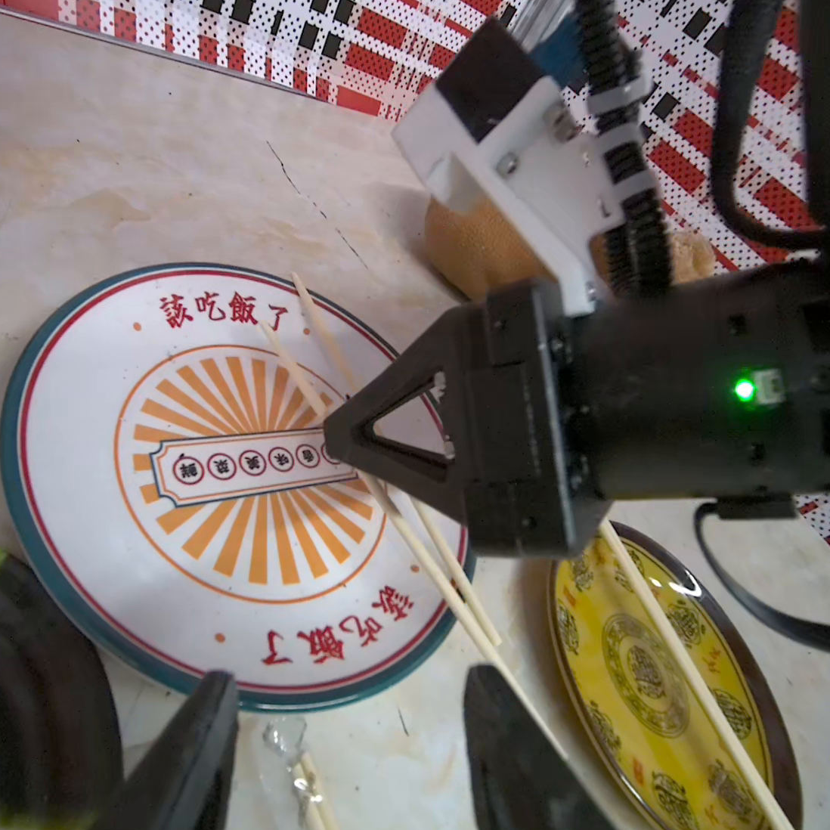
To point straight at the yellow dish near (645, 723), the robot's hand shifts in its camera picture down.
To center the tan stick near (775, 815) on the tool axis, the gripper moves 184 millimeters right and 159 millimeters down.
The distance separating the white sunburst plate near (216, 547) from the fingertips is 111 millimeters.
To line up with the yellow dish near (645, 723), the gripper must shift right.
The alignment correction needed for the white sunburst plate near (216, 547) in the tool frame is 50 millimeters left and 45 millimeters down.
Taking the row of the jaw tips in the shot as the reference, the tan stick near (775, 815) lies below it.
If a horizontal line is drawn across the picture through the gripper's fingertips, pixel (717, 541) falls above it.
